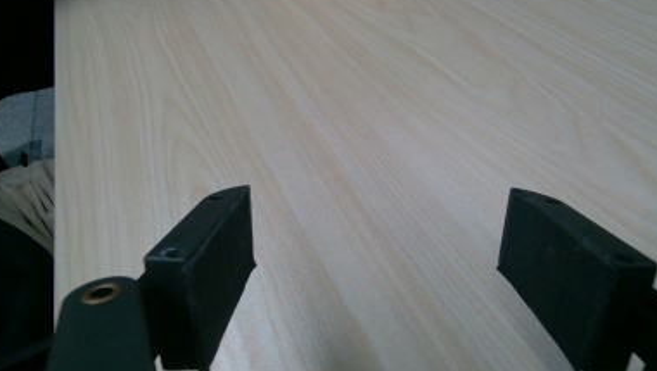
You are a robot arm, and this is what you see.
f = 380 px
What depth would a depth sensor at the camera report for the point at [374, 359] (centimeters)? 12.8cm
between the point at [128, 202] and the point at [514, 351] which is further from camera the point at [128, 202]
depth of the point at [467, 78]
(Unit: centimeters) 21.4cm
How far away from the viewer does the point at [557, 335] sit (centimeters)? 7.8cm
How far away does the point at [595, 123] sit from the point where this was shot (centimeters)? 17.9cm
